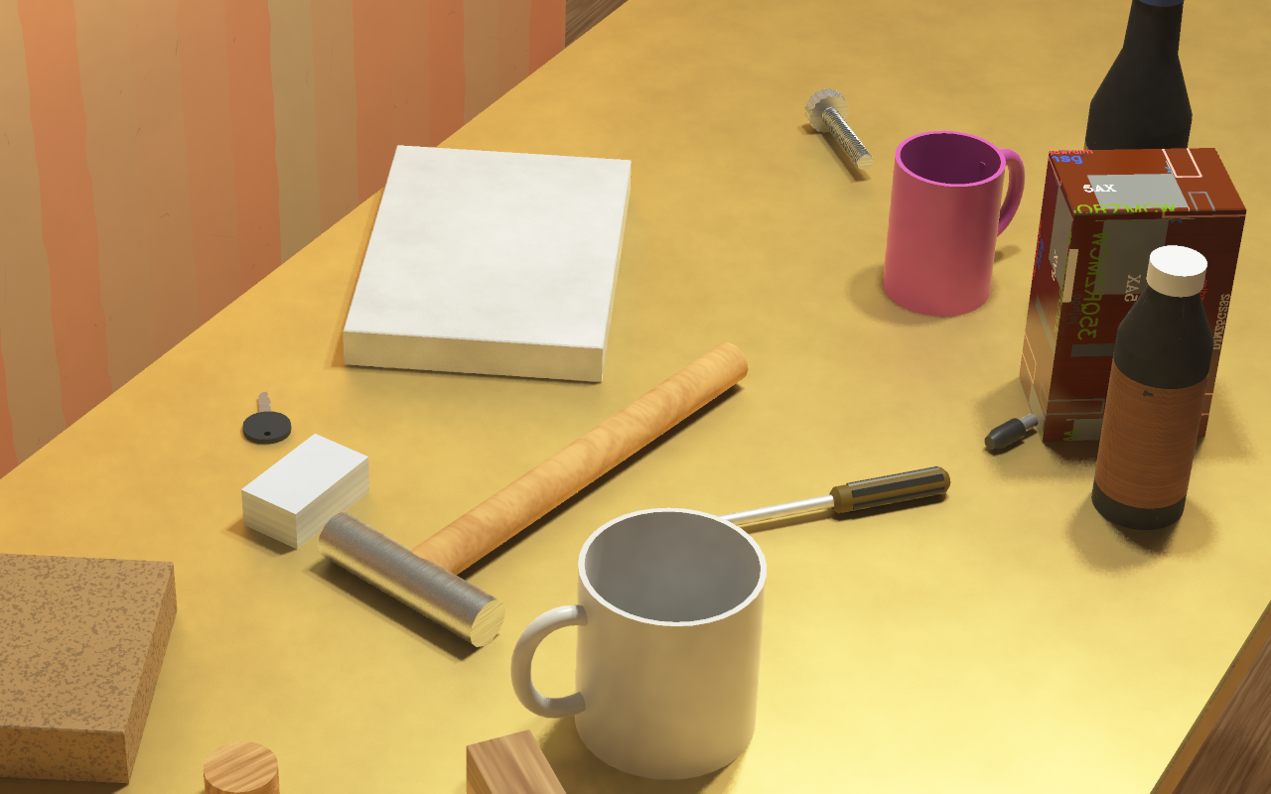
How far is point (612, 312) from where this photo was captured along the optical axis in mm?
1686

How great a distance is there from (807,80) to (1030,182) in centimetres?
19.2

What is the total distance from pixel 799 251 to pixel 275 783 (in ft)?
1.911

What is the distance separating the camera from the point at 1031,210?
70.91 inches

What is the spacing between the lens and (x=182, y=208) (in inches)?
79.57

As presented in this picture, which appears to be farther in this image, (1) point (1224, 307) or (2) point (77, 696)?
(1) point (1224, 307)

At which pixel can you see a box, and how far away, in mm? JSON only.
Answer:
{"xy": [1110, 265], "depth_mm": 1524}

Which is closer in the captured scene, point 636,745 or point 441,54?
point 636,745

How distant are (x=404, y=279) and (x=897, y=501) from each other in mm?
338

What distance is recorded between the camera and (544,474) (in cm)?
150.9

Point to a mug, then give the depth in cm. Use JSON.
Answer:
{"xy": [947, 220], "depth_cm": 165.6}

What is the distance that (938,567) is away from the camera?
1494 mm

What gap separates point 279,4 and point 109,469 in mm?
605

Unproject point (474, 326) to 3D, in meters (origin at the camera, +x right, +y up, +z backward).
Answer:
(-0.095, 0.042, -1.627)

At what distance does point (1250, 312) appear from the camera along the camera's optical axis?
1710 millimetres

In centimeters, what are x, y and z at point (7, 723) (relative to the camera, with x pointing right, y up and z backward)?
(-30.0, -15.6, -132.1)

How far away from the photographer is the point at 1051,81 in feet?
6.382

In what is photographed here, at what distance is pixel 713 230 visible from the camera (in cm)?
176.9

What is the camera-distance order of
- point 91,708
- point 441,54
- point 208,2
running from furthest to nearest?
point 441,54
point 208,2
point 91,708
